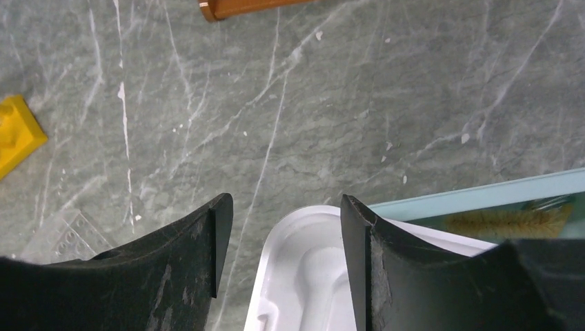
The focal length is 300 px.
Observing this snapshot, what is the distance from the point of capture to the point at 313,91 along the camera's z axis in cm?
34.2

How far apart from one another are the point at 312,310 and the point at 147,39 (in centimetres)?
37.2

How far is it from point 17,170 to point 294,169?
39.4cm

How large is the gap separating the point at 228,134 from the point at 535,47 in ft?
1.12

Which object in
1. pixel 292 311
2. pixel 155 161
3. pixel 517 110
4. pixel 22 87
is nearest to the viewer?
pixel 292 311

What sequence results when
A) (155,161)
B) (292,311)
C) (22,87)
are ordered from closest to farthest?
(292,311)
(155,161)
(22,87)

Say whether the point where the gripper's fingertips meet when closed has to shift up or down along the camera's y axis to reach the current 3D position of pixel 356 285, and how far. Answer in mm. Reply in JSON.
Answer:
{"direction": "down", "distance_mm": 25}

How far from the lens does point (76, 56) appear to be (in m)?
0.40

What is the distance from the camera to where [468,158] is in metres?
0.31

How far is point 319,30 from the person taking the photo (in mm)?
341

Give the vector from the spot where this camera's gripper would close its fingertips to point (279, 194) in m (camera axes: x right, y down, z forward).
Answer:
(-0.015, 0.016, 0.198)

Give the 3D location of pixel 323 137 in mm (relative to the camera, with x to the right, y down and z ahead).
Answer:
(29, -30, 339)

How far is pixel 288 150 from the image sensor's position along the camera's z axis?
0.35 m

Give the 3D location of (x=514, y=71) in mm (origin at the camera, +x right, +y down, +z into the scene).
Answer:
(223, -96, 305)

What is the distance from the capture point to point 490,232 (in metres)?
0.27

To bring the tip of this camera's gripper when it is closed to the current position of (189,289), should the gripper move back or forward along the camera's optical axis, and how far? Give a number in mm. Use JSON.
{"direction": "back", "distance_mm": 59}

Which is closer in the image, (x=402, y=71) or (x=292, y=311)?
(x=292, y=311)

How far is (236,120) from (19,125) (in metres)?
0.30

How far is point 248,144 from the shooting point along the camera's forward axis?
1.164ft

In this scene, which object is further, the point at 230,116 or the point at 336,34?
the point at 230,116

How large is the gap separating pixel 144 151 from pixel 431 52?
35.9 centimetres

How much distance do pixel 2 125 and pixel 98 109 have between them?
0.455 ft

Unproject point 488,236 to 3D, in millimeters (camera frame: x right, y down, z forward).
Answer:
(173, 66, 270)

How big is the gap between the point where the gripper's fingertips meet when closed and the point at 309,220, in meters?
0.08

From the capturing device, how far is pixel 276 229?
0.22 m

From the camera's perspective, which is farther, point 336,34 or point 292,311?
point 336,34

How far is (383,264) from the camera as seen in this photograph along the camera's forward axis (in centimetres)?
7.4
